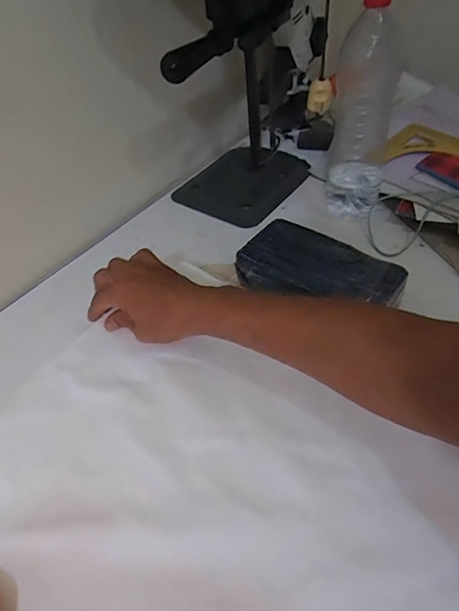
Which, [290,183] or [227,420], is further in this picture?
[290,183]

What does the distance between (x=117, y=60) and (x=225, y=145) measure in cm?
31.7

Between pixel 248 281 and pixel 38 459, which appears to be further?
pixel 248 281

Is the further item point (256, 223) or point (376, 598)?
point (256, 223)

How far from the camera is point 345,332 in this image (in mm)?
347

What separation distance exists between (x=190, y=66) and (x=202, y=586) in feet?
2.286

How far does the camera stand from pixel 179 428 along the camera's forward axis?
414 mm

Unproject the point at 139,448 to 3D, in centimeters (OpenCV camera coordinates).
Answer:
(-8.3, 13.1, 40.3)

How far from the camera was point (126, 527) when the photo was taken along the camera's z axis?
35.7cm

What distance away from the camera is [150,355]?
0.477 meters

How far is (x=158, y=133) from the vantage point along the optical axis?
30.63 inches

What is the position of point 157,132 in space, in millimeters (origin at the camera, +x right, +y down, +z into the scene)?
(-125, -301, 776)

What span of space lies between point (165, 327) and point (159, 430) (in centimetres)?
9.8

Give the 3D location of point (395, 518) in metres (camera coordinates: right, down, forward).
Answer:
(0.133, 0.171, 0.350)

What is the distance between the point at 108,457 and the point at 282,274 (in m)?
0.318

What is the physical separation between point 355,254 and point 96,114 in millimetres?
430

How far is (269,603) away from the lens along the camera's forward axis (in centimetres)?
31.3

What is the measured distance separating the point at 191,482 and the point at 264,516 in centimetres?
6.9

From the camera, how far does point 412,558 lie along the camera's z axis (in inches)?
12.93

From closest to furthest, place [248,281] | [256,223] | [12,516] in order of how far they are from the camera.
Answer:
1. [12,516]
2. [248,281]
3. [256,223]

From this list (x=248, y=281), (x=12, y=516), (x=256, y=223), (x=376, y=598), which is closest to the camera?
(x=376, y=598)

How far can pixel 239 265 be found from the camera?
633 millimetres

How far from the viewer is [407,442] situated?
382 millimetres
